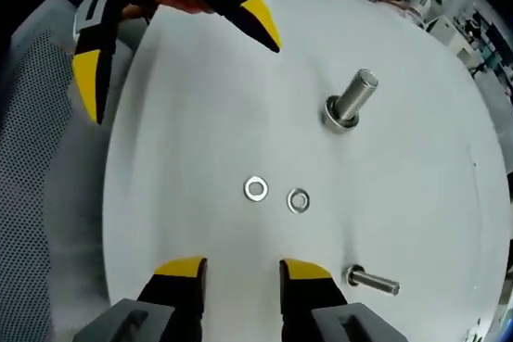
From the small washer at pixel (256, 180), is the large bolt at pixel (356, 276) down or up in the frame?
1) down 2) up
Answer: 1) down
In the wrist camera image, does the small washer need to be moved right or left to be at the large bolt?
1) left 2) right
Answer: 2) right
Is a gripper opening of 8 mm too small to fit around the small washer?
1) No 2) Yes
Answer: 2) Yes
